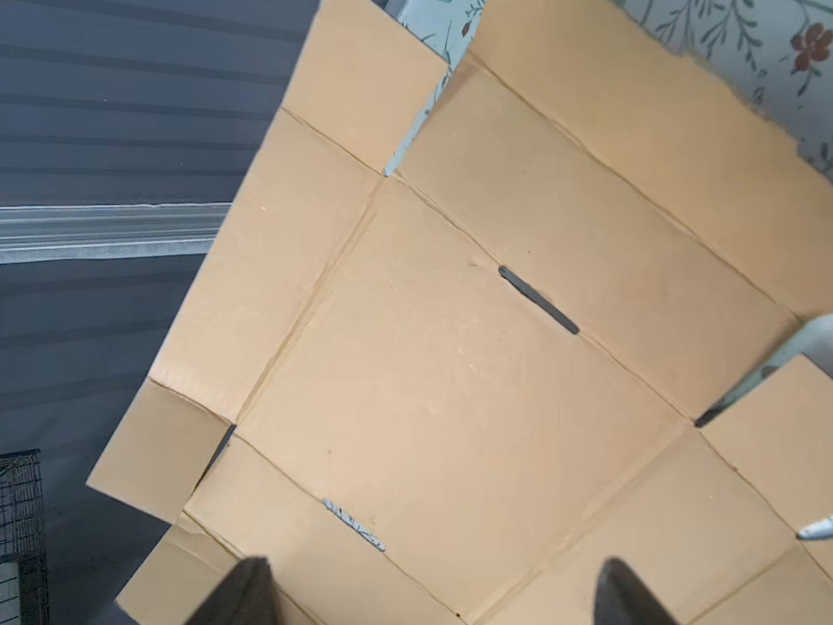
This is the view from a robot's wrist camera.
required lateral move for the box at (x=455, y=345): right
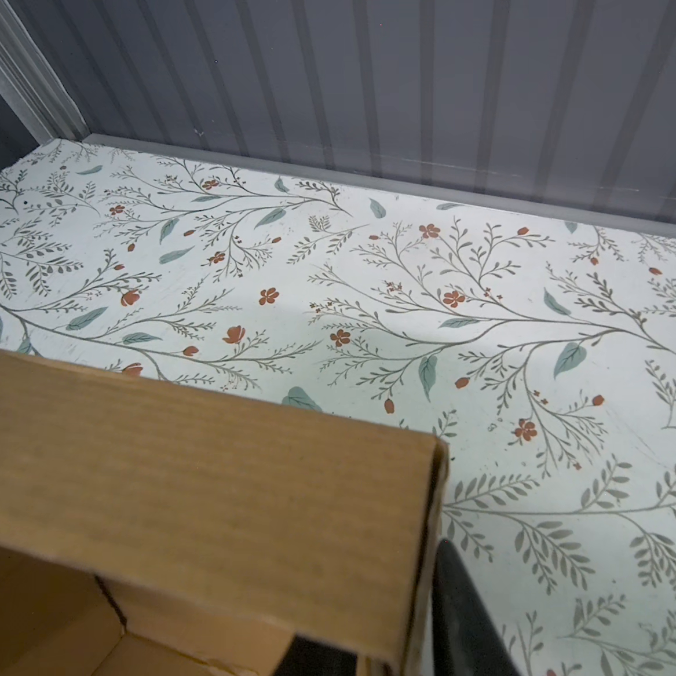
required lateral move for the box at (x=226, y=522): left
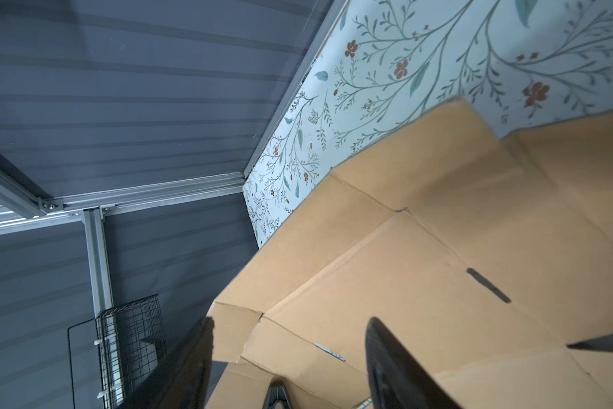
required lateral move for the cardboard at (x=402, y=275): right
